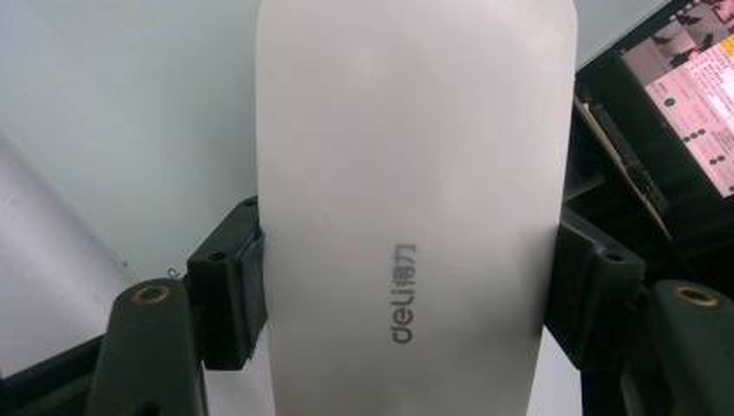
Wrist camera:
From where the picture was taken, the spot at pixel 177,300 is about 6.4cm away.
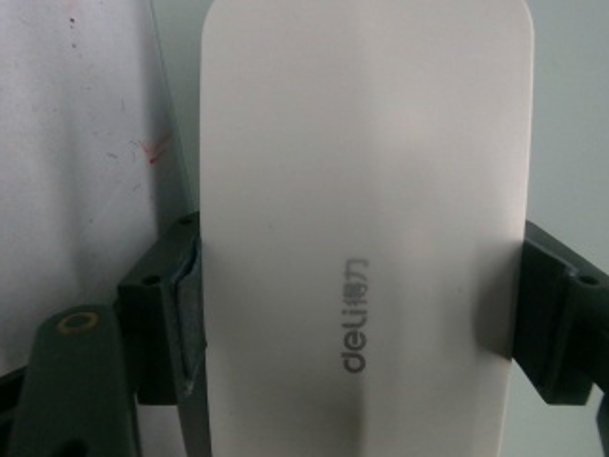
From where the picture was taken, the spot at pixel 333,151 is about 8.0cm away.
